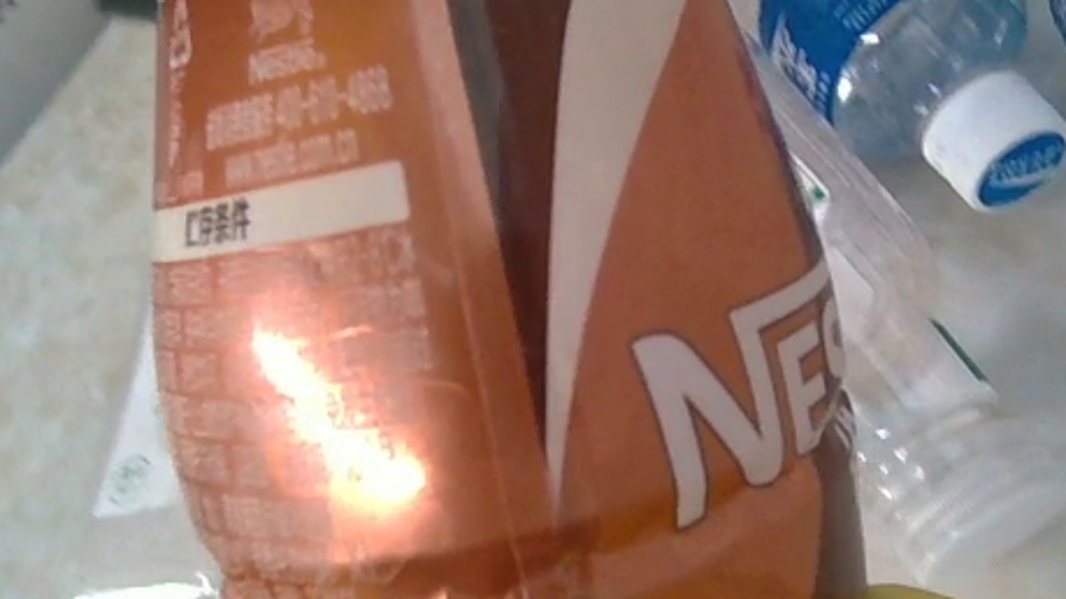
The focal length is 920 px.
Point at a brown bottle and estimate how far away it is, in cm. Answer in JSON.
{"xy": [449, 179], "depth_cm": 5.7}
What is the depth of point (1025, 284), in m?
0.24
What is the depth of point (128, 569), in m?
0.35
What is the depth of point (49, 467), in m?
0.41
